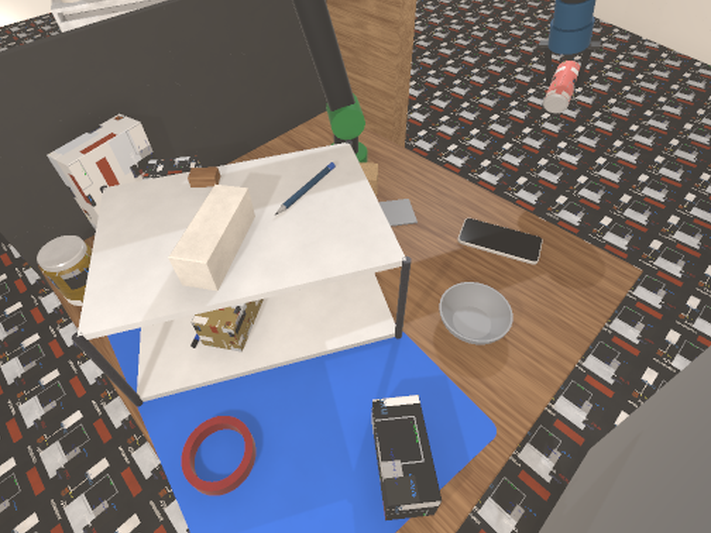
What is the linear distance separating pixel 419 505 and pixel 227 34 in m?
0.912

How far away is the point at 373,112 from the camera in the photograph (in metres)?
1.779

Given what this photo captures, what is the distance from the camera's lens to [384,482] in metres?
0.531

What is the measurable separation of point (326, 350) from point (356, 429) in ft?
0.430

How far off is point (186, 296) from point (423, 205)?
22.53 inches

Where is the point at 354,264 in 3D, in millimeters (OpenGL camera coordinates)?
(-2, 3, -587)

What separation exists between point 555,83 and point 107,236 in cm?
97.6

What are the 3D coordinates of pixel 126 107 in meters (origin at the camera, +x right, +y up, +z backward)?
(-0.448, 0.310, -0.810)

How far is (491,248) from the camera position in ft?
2.820

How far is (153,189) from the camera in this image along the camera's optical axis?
695 mm

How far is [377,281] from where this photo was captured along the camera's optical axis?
80.5 cm

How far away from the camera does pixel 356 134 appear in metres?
0.957

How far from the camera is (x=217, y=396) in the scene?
2.229 feet

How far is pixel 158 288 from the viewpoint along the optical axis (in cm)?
56.5

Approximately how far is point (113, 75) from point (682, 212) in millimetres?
2182

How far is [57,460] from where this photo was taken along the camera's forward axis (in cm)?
127.7

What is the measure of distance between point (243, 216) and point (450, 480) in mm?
459

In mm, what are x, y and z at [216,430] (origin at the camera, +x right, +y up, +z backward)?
(-206, -242, -645)
